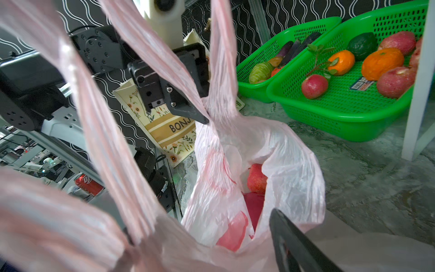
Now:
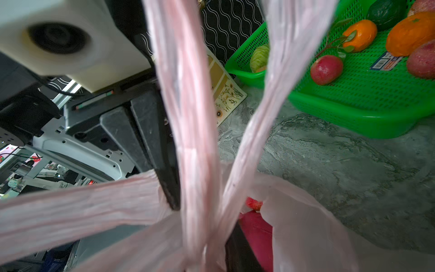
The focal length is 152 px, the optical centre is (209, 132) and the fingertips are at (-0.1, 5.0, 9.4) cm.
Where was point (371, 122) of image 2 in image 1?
[350, 123]
